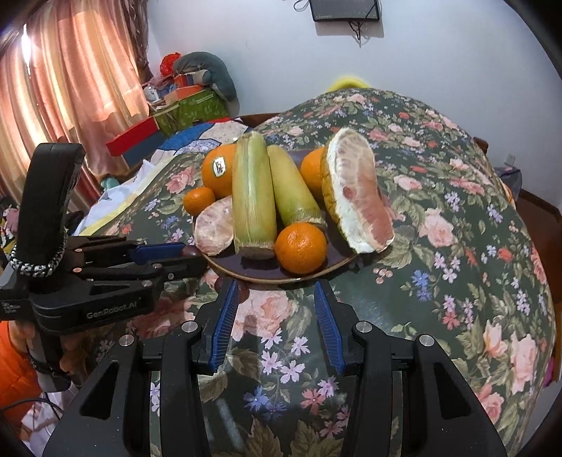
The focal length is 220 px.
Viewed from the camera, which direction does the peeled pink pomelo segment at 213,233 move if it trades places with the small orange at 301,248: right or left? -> right
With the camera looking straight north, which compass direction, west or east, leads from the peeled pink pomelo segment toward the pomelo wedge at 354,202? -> east
